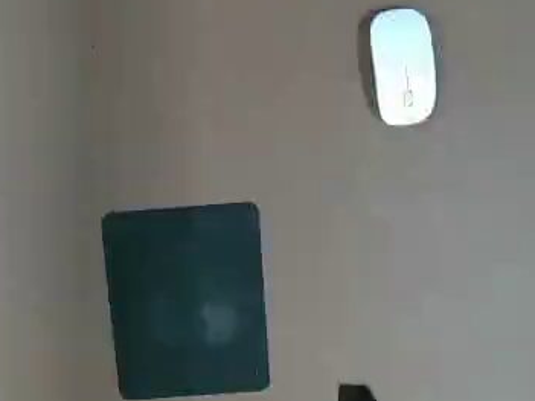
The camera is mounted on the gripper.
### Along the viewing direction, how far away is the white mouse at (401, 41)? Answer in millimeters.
570 millimeters

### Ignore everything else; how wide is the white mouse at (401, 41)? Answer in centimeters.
5.9 centimeters

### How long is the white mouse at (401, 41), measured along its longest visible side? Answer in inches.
4.5 inches

